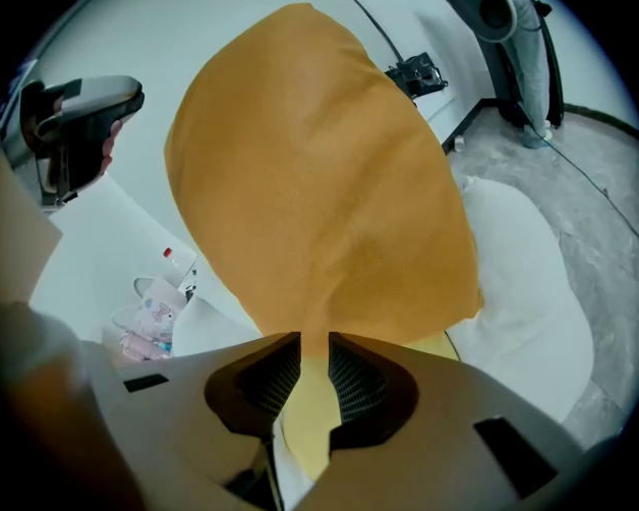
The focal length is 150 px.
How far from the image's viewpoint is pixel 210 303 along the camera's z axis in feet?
1.09

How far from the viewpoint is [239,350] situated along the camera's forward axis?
2.72 inches

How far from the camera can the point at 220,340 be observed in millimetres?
293

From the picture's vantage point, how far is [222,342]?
0.952ft

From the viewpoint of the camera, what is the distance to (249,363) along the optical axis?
0.06 m

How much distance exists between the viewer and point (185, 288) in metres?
0.64

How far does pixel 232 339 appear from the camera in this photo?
30.0cm

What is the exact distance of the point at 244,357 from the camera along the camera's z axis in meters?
0.06
